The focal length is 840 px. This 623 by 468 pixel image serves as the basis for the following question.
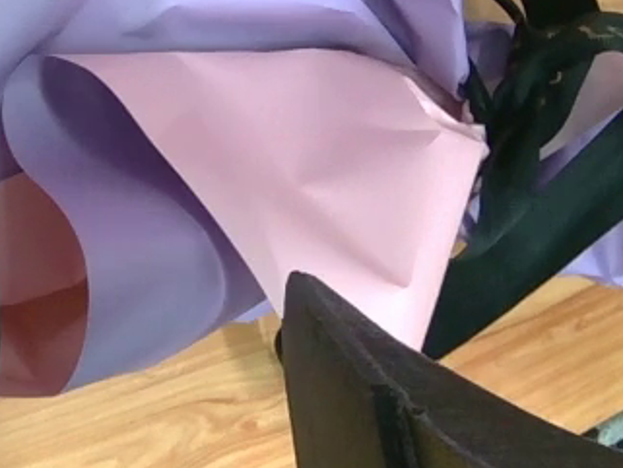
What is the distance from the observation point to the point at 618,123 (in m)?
0.26

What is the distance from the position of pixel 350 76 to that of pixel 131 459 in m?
0.15

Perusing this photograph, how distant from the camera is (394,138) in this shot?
0.22 metres

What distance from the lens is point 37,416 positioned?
0.841 ft

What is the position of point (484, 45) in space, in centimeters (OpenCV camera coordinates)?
(5.4, -6.2, 28.5)

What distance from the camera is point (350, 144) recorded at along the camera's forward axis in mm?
212

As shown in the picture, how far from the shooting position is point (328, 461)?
0.385 feet

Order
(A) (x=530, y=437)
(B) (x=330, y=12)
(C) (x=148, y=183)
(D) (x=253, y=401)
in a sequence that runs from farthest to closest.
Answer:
1. (D) (x=253, y=401)
2. (B) (x=330, y=12)
3. (C) (x=148, y=183)
4. (A) (x=530, y=437)

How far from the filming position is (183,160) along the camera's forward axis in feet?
0.57

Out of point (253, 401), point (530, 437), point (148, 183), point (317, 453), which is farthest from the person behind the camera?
point (253, 401)

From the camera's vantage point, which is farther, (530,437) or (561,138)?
(561,138)

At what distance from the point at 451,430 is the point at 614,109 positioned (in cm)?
19.9

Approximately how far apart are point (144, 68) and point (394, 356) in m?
0.10

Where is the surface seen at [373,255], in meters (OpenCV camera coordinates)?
(0.013, 0.005, 0.192)

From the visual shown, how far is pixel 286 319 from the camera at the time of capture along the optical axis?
146 millimetres

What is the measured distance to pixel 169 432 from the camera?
28.7cm

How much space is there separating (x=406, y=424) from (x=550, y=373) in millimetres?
329

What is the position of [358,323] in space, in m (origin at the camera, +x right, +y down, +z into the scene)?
(0.006, 0.012, 0.121)

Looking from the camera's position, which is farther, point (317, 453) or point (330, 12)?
point (330, 12)

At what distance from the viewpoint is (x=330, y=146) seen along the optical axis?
209 millimetres

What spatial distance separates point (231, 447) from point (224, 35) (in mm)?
154

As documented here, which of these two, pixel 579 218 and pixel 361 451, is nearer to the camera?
pixel 361 451

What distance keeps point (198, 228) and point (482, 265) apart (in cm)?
10.1
